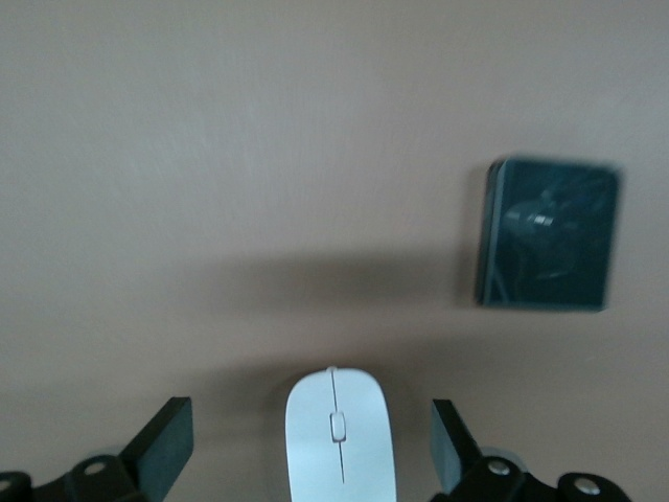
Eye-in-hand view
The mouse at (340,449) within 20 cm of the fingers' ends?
Yes
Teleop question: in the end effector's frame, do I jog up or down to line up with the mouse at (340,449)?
Down
